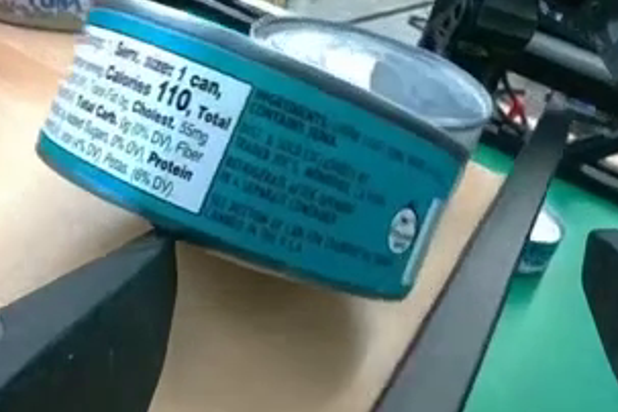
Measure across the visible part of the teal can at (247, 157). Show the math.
Physical size ≈ 3.4 cm
Endpoints: (209, 246), (291, 59)
Size in pixels = √((291 - 209)² + (246 - 59)²) = 204 px
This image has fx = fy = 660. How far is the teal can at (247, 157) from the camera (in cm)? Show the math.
Depth = focal length × physical size / size in pixels = 660 × 3.4 / 204 = 11.0 cm
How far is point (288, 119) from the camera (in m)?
0.11
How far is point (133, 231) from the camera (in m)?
0.16
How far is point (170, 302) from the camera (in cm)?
10.3
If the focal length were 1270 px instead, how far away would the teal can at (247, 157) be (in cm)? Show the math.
Depth = focal length × physical size / size in pixels = 1270 × 3.4 / 204 = 21.2 cm
